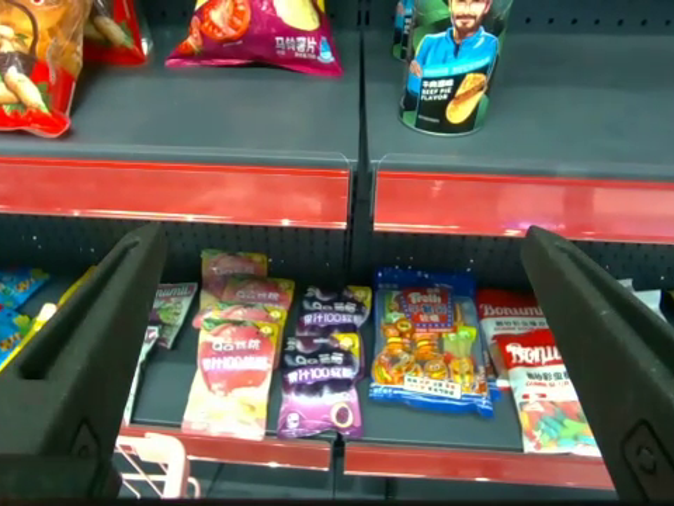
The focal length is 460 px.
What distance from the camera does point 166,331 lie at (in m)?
0.680

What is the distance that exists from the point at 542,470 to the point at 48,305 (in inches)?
29.83

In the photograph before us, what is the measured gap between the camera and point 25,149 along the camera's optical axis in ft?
1.026

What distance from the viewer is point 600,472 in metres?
0.587

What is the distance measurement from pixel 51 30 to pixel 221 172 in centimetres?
19.0

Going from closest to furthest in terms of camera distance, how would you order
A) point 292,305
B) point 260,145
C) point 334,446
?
point 260,145
point 334,446
point 292,305

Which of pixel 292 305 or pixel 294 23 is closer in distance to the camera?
pixel 294 23

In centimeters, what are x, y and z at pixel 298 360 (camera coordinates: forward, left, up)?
(65.2, 5.4, -15.5)

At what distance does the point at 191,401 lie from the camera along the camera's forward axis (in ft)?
1.988

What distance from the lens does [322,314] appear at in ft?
2.307

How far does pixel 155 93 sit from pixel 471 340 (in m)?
0.513

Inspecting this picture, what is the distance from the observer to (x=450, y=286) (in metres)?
0.725

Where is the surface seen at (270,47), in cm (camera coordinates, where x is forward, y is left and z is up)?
(41.2, 6.0, 18.6)

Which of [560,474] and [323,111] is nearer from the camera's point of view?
[323,111]

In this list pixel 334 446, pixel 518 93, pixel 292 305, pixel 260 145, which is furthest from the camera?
pixel 292 305

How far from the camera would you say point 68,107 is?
0.345 metres

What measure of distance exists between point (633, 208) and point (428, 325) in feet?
1.293

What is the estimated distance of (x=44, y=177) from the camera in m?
0.312

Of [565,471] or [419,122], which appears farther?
[565,471]

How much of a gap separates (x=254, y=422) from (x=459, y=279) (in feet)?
1.252

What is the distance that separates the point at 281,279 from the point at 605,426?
0.668 m

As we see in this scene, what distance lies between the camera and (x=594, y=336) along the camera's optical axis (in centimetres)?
10.2

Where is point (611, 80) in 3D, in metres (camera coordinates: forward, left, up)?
(0.422, -0.247, 0.155)
